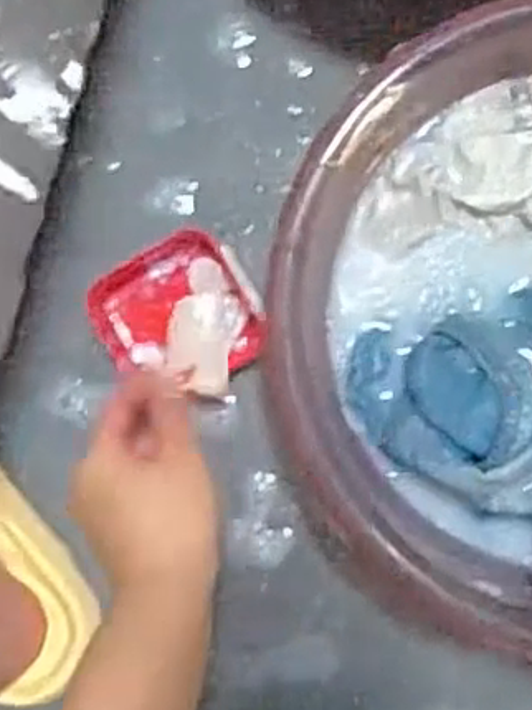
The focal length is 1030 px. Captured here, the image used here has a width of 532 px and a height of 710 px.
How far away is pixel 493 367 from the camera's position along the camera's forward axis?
583mm

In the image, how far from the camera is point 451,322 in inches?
23.23

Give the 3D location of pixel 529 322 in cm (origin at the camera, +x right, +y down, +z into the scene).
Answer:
(15.0, -1.8, 58.3)

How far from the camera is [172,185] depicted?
66.5 centimetres

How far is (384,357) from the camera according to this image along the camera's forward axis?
1.951ft

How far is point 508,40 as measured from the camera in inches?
24.49

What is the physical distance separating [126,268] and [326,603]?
0.797ft

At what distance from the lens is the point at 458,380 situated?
586 mm

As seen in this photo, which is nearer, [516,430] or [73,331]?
[516,430]

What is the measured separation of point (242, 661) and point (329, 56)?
0.381m

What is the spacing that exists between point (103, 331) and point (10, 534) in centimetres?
13.1

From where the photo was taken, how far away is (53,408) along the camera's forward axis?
66.9 cm

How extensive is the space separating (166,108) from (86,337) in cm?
15.5

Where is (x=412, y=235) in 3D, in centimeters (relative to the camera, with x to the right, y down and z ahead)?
(8.5, -6.9, 59.5)

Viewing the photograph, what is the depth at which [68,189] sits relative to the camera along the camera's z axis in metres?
0.659

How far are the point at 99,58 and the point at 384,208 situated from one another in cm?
21.2

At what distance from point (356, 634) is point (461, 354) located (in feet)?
0.654

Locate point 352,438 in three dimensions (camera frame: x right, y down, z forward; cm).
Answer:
(5.0, 4.6, 60.1)

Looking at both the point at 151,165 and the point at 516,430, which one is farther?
the point at 151,165

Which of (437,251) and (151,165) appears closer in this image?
(437,251)

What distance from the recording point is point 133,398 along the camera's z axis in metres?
0.549
